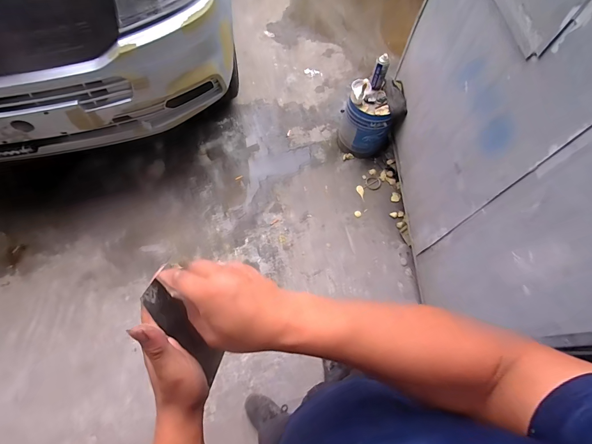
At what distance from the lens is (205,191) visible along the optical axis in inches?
67.91

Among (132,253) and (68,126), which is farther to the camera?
(132,253)

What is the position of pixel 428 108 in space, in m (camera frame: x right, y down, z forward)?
(0.559, -0.483, 1.327)

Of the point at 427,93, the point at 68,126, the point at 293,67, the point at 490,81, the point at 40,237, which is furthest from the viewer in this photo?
the point at 293,67

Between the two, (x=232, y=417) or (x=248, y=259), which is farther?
(x=248, y=259)

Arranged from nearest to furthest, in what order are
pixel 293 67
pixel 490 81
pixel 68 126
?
pixel 490 81, pixel 68 126, pixel 293 67

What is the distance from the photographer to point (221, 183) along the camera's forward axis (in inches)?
69.38

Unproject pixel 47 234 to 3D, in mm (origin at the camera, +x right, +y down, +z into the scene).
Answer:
(-1309, 62, 1542)

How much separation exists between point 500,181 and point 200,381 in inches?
38.86

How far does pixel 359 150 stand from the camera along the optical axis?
1853 mm

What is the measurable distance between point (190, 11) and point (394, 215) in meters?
1.373

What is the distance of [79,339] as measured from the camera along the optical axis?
1.320 metres

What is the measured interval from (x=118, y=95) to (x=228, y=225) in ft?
2.603

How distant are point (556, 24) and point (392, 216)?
43.81 inches

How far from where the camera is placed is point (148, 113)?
1.274 meters

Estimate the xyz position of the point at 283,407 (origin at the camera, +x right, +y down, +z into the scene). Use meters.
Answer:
(-0.049, 0.673, 1.161)

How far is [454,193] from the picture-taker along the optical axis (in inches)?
46.46

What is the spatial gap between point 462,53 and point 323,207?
0.932 metres

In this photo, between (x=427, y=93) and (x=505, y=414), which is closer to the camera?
(x=505, y=414)

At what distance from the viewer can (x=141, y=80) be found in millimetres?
1127

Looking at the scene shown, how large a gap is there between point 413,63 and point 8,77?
1.622 meters

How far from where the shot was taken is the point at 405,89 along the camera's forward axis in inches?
62.08

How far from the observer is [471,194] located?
1.086 m
